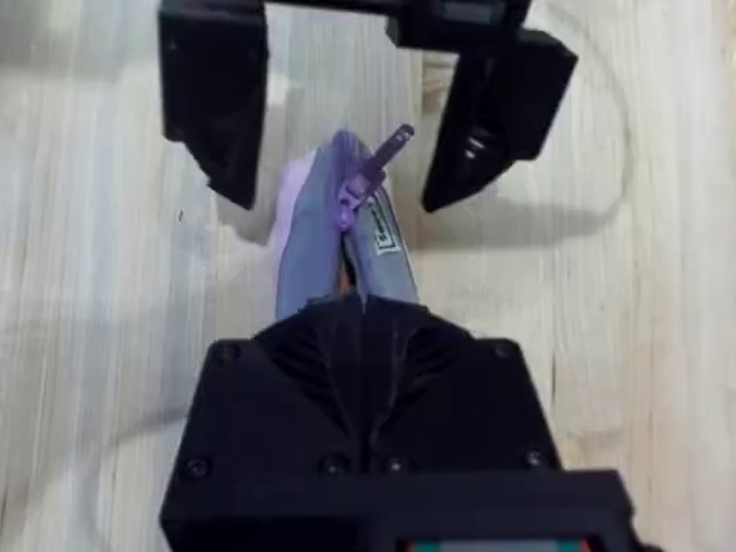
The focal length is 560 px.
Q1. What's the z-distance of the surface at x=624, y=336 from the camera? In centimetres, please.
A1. 37.7 cm.

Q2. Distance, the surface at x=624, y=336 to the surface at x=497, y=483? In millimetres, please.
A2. 303 mm.

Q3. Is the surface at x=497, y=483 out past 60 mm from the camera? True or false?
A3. True.

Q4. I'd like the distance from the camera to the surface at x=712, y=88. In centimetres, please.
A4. 40.6 cm.

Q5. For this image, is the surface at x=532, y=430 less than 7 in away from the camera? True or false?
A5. True.

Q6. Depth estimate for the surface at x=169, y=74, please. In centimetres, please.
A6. 21.9 cm.

